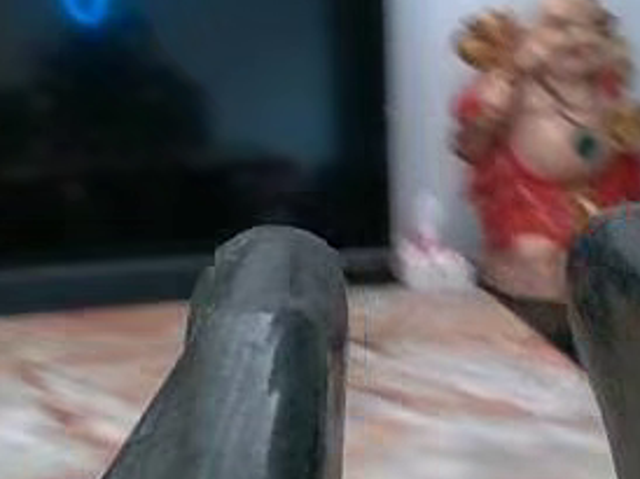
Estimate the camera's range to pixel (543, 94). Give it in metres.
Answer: 1.406 metres, roughly.
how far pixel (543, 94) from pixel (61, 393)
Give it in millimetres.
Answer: Approximately 965 millimetres.
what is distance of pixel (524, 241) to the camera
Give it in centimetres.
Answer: The camera is 141.4 centimetres from pixel (524, 241).
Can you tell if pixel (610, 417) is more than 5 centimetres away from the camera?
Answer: Yes
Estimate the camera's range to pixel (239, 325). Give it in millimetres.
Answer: Looks like 74 millimetres.
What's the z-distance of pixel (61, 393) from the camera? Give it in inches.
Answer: Maybe 25.7 inches.
